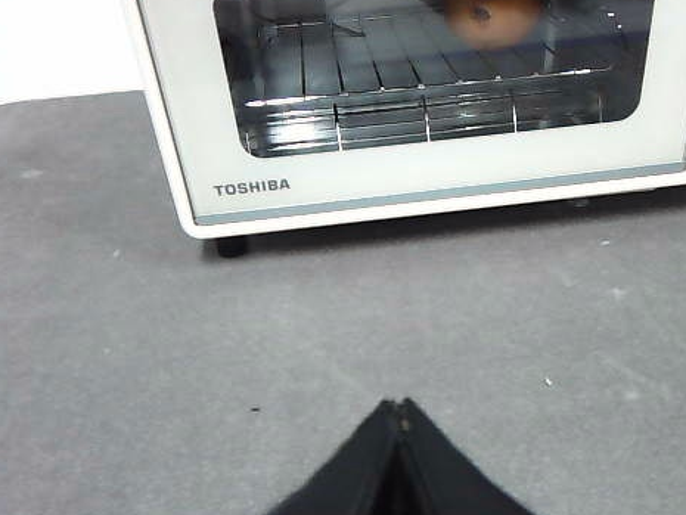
Which one is farther, camera-wise: the surface at (163, 11) or the surface at (676, 207)?
Answer:
surface at (676, 207)
What distance separates the surface at (196, 216) from the camera (inches)? Number only.
Answer:
15.5
the depth at the surface at (635, 455) (inches)? Number only.
Answer:
10.2
Say whether the surface at (185, 436) sits closer to the lens than the surface at (584, 160) does.
Answer:
Yes.
distance from camera to the surface at (658, 148) (inches)? Number only.
Answer:
15.2
Estimate the distance that separates the surface at (196, 216) and the surface at (635, 455). Report lengths in inches. Number only.
Answer:
10.3
